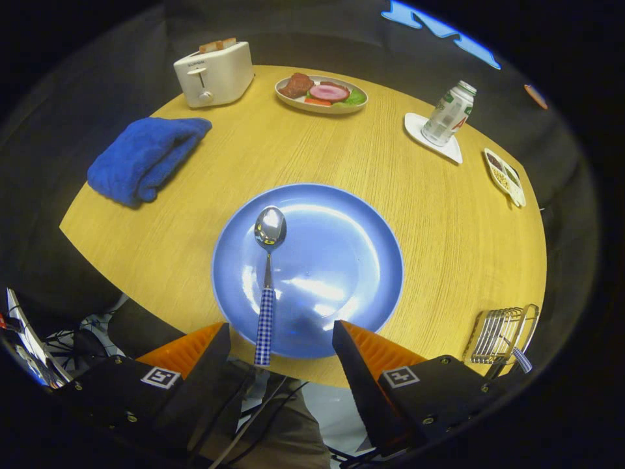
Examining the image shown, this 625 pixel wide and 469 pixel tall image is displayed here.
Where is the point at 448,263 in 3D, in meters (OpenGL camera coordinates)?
(0.193, -0.043, -0.255)

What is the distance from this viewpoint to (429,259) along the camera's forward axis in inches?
9.98

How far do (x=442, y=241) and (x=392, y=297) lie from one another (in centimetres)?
13.1

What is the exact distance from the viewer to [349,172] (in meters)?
0.295

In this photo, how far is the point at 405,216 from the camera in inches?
10.82

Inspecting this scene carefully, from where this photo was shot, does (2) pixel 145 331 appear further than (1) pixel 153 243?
Yes

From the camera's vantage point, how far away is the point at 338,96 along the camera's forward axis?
1.167 feet

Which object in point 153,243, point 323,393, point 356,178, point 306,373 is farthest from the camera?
point 323,393

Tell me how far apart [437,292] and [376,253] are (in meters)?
0.111

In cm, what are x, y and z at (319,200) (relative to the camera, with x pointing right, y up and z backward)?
(1.0, 4.7, -25.5)

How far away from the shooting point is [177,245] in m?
0.229

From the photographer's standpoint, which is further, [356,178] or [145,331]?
[145,331]

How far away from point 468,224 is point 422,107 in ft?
1.382

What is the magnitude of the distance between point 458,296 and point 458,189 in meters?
0.213

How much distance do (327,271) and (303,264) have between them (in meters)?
0.028

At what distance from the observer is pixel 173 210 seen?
248mm

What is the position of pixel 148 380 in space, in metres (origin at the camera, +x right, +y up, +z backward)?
(-0.063, -0.068, -0.045)

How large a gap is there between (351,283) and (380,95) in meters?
0.543

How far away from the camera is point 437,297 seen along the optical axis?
23.5 cm

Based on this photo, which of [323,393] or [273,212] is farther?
[323,393]

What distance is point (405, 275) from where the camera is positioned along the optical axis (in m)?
0.241

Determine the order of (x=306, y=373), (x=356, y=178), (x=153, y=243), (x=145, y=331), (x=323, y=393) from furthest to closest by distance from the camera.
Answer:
(x=323, y=393) → (x=145, y=331) → (x=356, y=178) → (x=153, y=243) → (x=306, y=373)

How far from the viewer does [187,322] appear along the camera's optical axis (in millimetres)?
194
